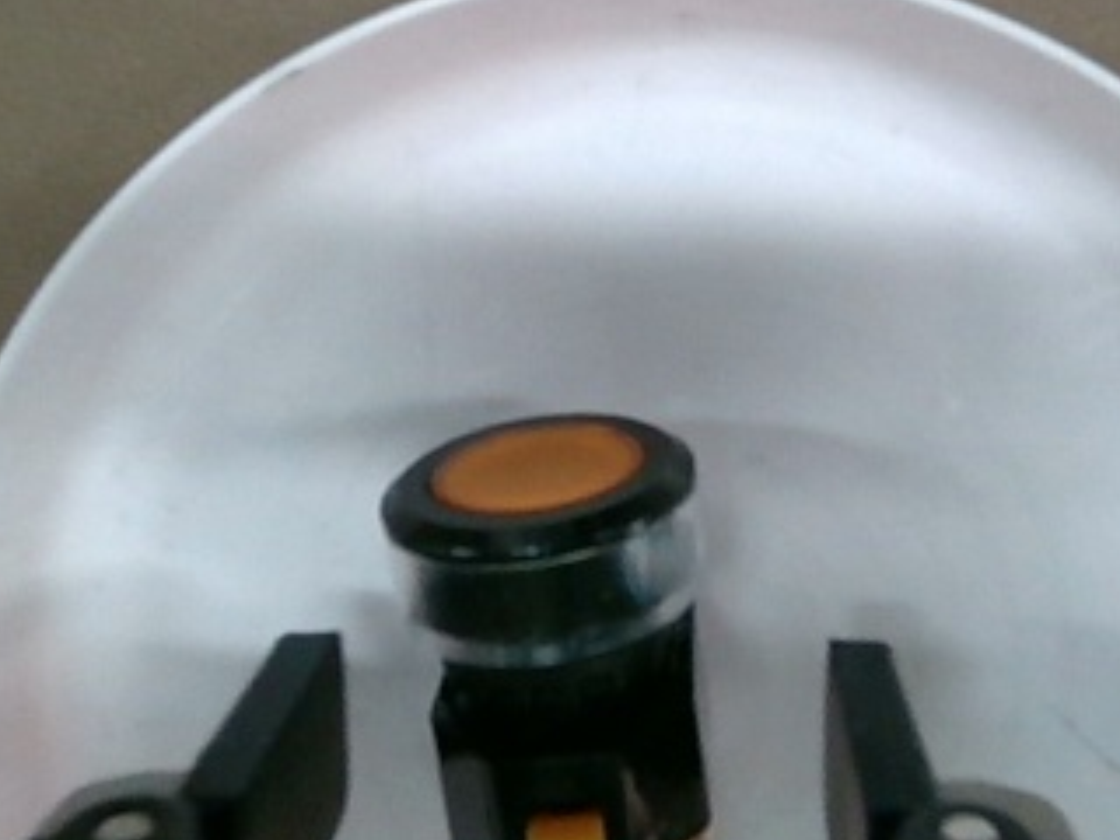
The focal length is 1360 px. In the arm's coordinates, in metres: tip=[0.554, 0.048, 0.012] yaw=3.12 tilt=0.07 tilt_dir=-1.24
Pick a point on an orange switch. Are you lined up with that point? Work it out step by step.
Orange switch: at (561, 582)
Spot straight below the gripper: (591, 712)
Gap right in the picture ≈ 0.000 m
Gap up in the picture ≈ 0.025 m
Picture right, in the arm's axes = (cos(yaw), sin(yaw)) = (cos(3.12), sin(3.12)) = (-1.000, 0.022)
Picture up, in the arm's axes = (-sin(yaw), cos(yaw)) = (-0.022, -1.000)
Move = gap right * picture right + gap up * picture up = 0.000 * (-1.000, 0.022) + 0.025 * (-0.022, -1.000) = (-0.001, -0.025) m
New position = tip + move = (0.554, 0.048) + (-0.001, -0.025) = (0.553, 0.023) m
Length of the move = sqrt((-0.001)^2 + (-0.025)^2) = 0.025 m
Lined up (within 0.02 m)? 0.025 >= 0.02, so no
